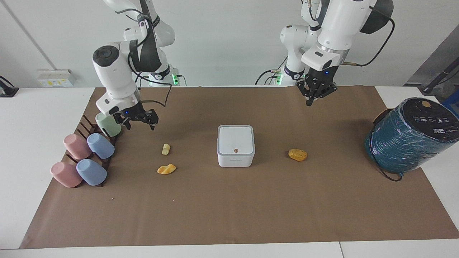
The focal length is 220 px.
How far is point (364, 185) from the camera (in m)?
0.922
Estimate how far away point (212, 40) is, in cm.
169.8
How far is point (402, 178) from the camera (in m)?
0.943
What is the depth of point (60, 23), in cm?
153.6
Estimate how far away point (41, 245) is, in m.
0.767
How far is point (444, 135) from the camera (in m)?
0.762
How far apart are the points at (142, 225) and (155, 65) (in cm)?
57.3
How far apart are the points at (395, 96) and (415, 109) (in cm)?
47.8
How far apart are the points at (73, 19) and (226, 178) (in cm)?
156.6
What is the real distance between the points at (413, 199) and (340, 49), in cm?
75.5
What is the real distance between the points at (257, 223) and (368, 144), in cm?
60.7
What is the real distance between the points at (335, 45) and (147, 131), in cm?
86.1
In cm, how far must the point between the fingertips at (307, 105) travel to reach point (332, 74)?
15.4
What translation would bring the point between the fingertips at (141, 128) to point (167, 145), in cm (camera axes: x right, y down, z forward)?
7.0, 7.5, 11.9
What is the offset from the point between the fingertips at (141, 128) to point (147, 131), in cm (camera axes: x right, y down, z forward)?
-4.9, 1.5, 19.0
